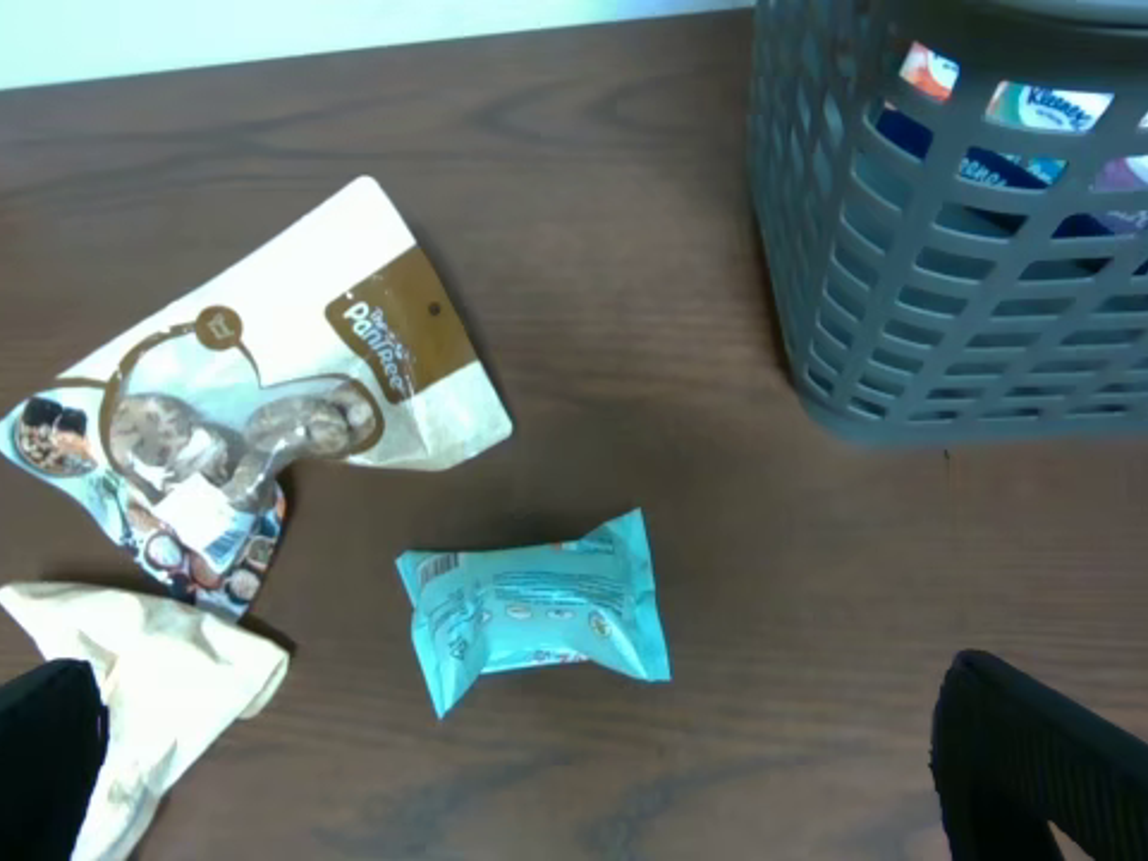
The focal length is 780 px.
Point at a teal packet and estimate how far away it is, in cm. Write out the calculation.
Location: (541, 606)
Edge pixels: (415, 638), (653, 595)
Size in the image = √((653 - 415)² + (638 - 595)²) = 242 px
Real size ≈ 11.1 cm
Distance from the camera = focal length × real size / size in the image = 780 × 11.1 / 242 = 35.8 cm
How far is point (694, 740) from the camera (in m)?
0.35
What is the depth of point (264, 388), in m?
0.41
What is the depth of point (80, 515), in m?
0.45
